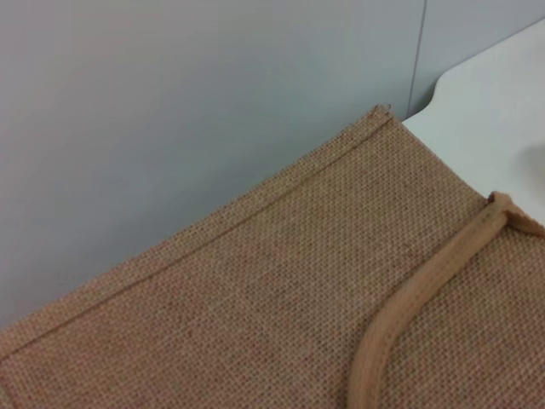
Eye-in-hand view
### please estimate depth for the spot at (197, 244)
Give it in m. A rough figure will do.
It's roughly 0.27 m from the lens.

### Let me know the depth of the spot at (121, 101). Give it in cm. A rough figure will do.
I'd estimate 26 cm.

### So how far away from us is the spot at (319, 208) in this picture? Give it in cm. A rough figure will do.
28 cm.

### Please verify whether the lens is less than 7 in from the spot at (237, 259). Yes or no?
No.

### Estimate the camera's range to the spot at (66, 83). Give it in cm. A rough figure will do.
Its depth is about 23 cm.

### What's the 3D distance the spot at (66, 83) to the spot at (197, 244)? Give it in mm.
Around 99 mm, point to point.

